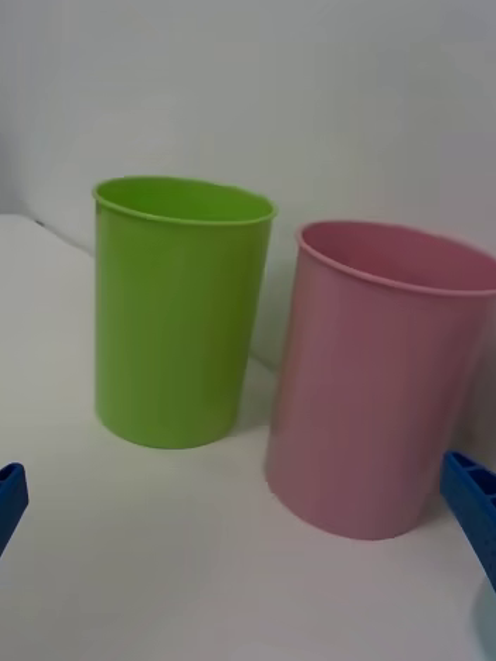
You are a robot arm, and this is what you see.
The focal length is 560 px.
[INFO] pink bin in view: 1
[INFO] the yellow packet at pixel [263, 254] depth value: can't see any yellow packet
[INFO] camera-to-surface at [264, 553] distance: 17 inches
[INFO] range to the surface at [492, 410]: 20 inches
